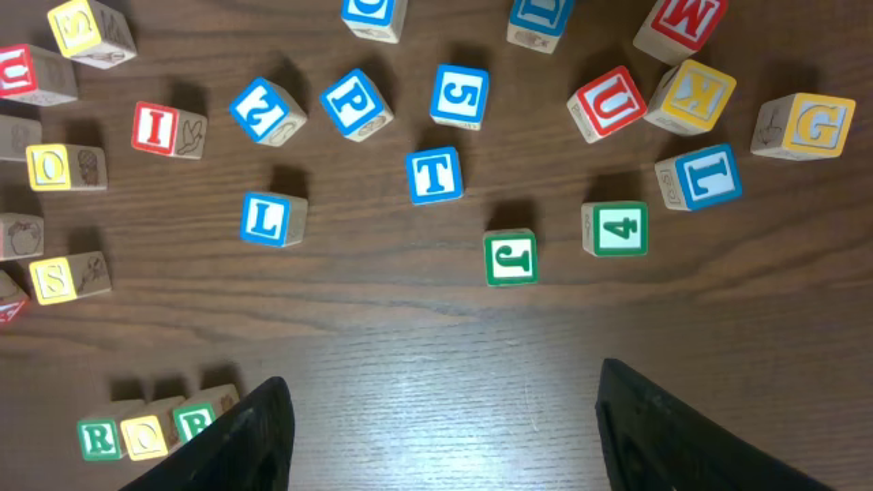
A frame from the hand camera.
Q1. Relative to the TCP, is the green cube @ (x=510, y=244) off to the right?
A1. yes

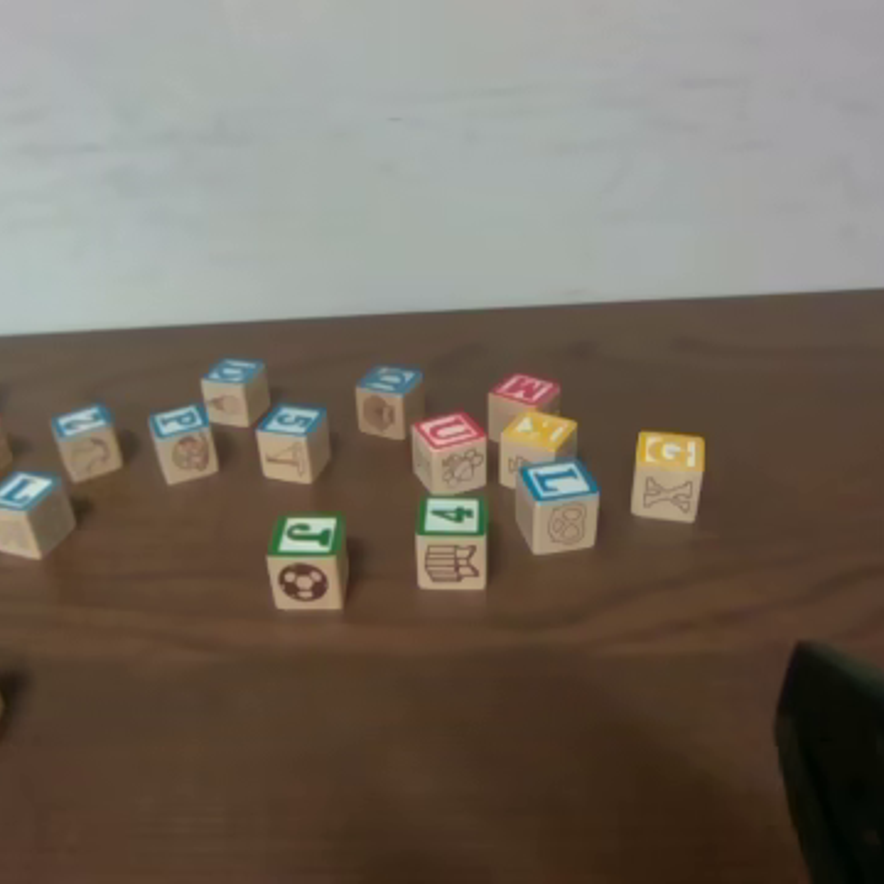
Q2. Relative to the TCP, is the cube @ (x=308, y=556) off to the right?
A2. no

